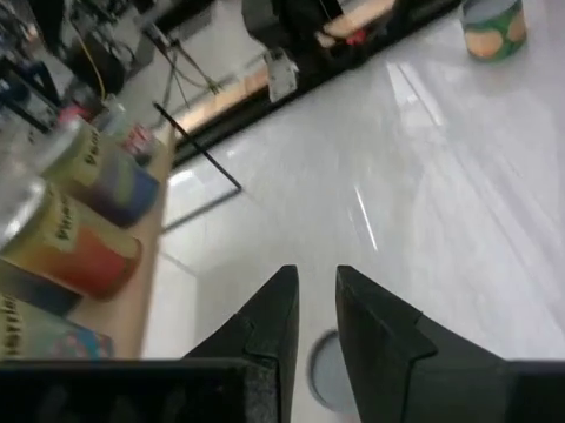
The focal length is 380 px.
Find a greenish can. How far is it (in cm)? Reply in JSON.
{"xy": [494, 27], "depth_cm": 41.5}
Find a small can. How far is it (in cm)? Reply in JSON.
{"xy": [79, 159], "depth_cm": 32.5}
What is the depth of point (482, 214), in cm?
35.0
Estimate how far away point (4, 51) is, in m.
3.566
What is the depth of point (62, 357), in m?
0.247
